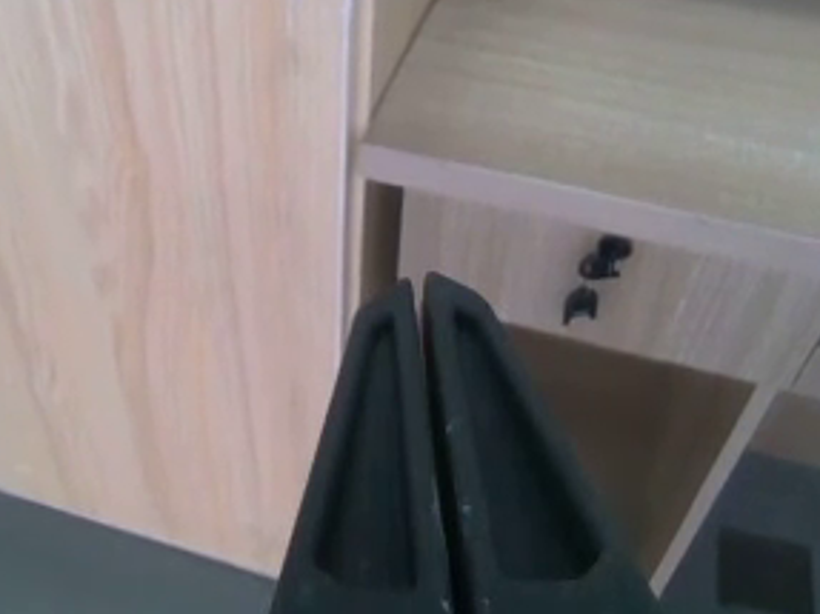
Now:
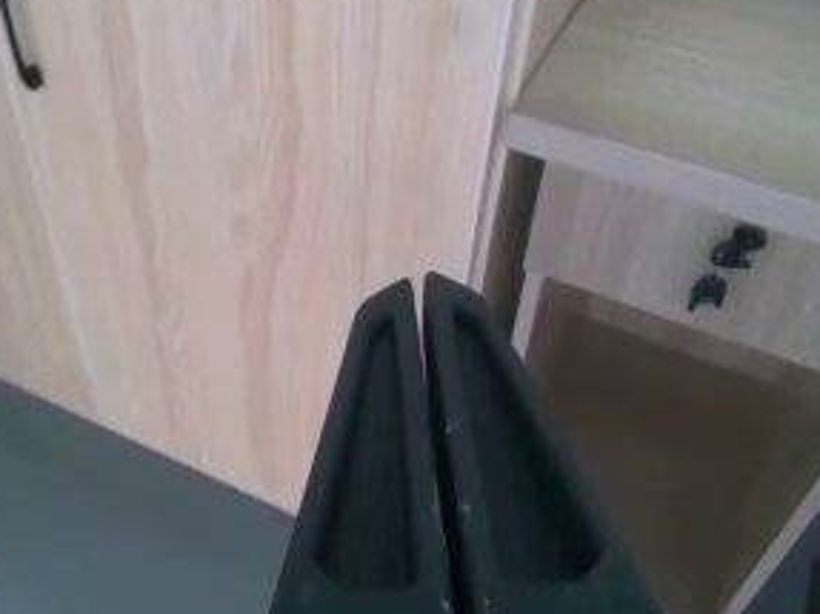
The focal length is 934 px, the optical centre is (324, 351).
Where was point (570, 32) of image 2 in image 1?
[416, 50]
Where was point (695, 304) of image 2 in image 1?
[570, 316]
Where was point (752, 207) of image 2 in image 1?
[615, 218]
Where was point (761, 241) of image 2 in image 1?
[626, 250]
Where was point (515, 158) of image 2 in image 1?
[373, 188]
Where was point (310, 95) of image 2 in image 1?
[153, 140]
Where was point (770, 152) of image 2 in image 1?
[624, 160]
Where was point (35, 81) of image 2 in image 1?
out of view
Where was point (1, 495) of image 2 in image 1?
out of view
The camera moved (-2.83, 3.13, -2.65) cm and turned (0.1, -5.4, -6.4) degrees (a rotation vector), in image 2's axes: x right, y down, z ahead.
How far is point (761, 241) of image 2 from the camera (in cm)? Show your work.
Match in image 1: (626, 250)
Lens distortion: small
Corrected for the turn = (626, 250) rotated by (-0.1, 5.4, 6.4) degrees = (736, 289)
Disparity in y = 289 - 241 = 48 px
Pixels from centre = 289 - 351 = -62 px
Depth = (focal length * move down - pixels from centre * move ahead) / disparity = (934 * 3.13 - (-62) * (-2.65)) / 48 = (2923.42 - 164.3) / 48 = 2759.12 / 48 = 57.5 cm
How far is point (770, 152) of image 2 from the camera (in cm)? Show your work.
Match in image 1: (624, 160)
Lens distortion: small
Corrected for the turn = (624, 160) rotated by (-0.1, 5.4, 6.4) degrees = (745, 196)
Disparity in y = 196 - 152 = 44 px
Pixels from centre = 196 - 351 = -155 px
Depth = (focal length * move down - pixels from centre * move ahead) / disparity = (934 * 3.13 - (-155) * (-2.65)) / 44 = (2923.42 - 410.75) / 44 = 2512.67 / 44 = 57.1 cm
